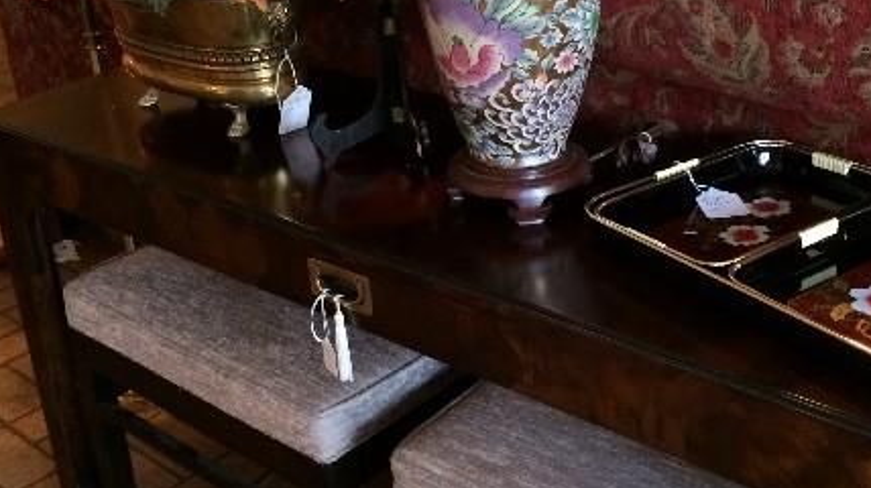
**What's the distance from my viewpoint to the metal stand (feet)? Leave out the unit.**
6.1

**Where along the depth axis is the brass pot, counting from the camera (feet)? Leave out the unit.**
6.2

